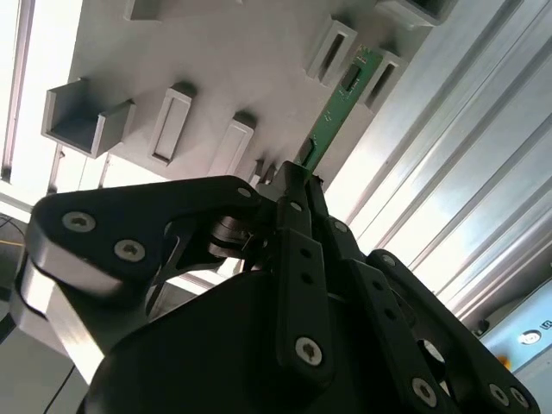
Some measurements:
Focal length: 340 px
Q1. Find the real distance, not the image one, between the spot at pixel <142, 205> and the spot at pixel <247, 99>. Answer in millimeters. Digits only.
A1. 171

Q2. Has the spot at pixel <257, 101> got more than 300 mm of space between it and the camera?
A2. no

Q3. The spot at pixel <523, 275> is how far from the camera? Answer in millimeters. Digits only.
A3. 311

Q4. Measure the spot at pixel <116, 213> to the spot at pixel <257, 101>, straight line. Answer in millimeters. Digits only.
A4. 179

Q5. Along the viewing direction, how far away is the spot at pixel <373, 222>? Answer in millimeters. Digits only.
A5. 294

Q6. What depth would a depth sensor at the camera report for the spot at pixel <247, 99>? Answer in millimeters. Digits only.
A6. 241

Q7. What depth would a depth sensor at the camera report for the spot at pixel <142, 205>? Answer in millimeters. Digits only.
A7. 88

